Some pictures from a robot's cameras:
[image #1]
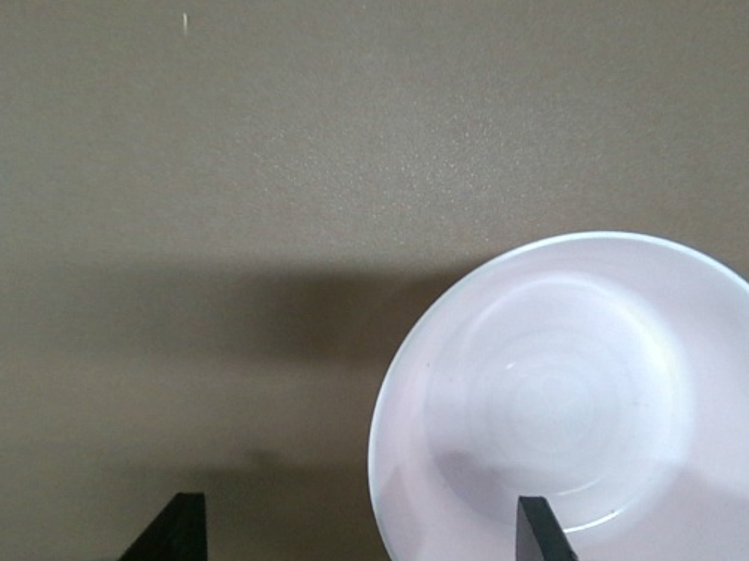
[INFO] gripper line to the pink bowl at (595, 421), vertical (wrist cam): 0.6 in up.
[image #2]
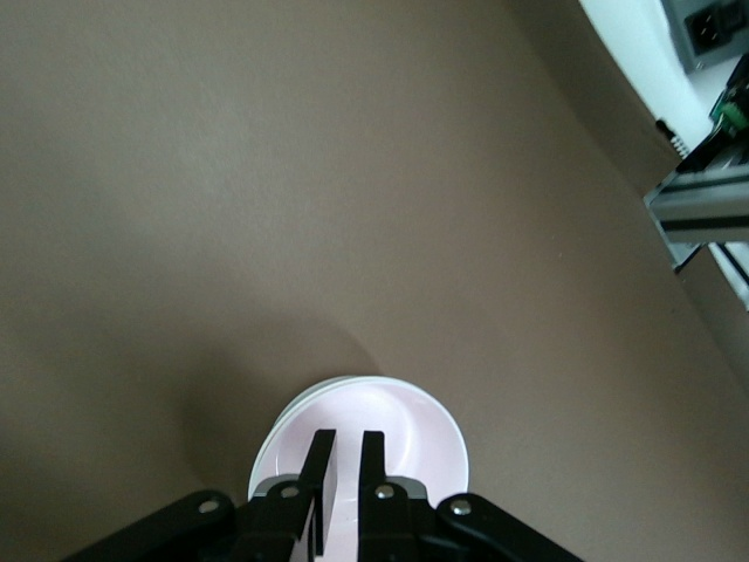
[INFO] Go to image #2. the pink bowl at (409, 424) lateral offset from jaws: 1.1 in right.
